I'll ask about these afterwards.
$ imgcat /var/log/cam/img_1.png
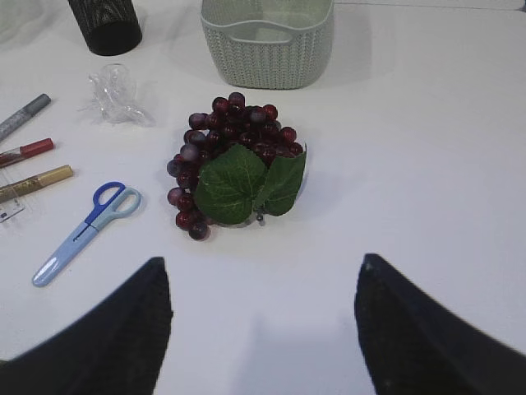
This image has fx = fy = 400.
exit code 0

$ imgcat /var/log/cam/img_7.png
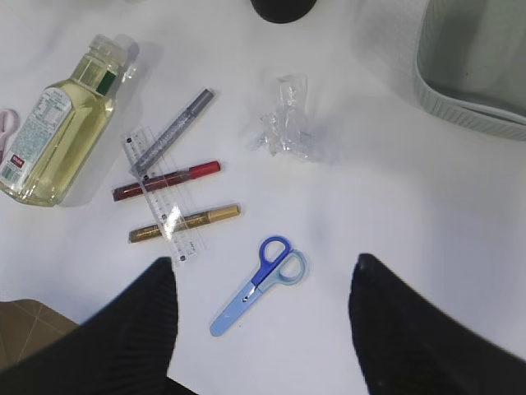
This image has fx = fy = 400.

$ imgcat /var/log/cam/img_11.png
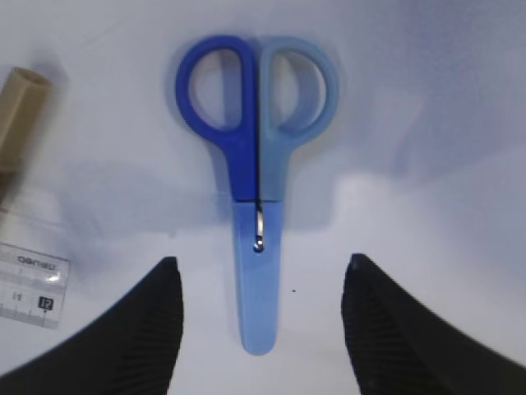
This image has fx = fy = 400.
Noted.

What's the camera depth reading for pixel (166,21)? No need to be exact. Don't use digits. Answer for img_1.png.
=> Twenty-five inches
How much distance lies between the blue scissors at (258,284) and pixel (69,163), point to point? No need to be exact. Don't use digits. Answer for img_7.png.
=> Ten inches
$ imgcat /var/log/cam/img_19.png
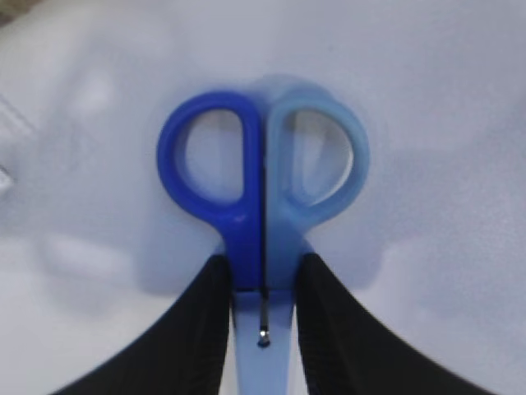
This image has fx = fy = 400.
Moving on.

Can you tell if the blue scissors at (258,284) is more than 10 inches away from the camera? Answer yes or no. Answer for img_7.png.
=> Yes
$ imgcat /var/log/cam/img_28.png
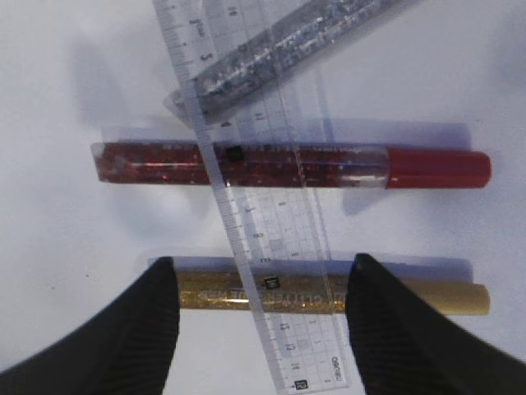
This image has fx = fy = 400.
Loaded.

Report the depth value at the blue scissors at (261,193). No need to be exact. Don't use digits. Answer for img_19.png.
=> Four inches
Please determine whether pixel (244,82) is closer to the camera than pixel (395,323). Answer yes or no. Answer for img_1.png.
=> No
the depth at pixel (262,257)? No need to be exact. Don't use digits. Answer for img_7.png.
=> Seventeen inches
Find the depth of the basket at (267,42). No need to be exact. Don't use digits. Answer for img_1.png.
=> Eighteen inches
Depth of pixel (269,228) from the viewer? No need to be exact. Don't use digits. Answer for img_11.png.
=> Six inches
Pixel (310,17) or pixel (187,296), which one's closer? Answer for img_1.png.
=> Pixel (187,296)
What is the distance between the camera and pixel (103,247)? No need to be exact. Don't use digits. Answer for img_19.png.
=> Four inches
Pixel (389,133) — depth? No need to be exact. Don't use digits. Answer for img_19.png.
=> Four inches
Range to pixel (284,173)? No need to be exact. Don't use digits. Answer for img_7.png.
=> Seventeen inches
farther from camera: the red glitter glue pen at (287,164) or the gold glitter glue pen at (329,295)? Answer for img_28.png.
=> The gold glitter glue pen
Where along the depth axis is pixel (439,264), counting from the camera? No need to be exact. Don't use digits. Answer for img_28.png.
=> Six inches
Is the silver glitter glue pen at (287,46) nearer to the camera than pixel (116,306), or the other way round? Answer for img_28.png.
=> Pixel (116,306)
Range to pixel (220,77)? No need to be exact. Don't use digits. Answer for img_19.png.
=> Four inches
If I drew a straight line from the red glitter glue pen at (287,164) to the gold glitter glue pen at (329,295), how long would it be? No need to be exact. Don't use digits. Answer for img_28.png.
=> Two inches
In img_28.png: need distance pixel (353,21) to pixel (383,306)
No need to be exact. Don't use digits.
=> Three inches
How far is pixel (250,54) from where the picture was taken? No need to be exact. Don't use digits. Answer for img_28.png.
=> Five inches
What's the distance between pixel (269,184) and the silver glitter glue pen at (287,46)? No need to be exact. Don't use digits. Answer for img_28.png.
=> Two inches
